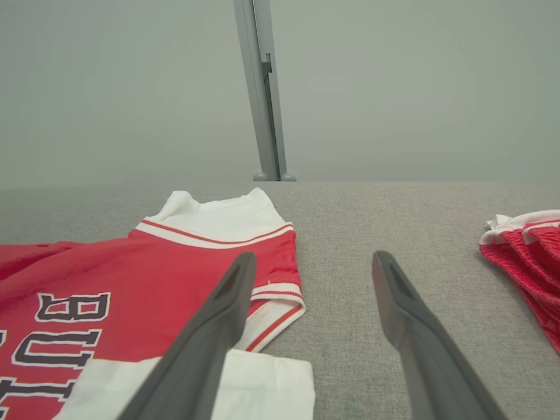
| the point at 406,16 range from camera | 0.531 meters. |
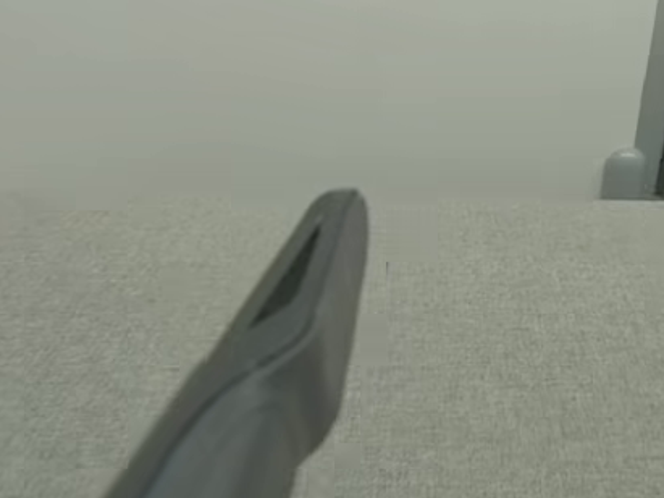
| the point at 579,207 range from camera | 0.404 meters. |
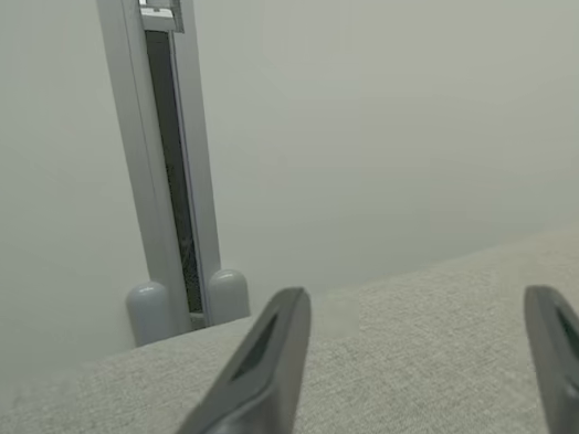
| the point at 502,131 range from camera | 0.668 meters. |
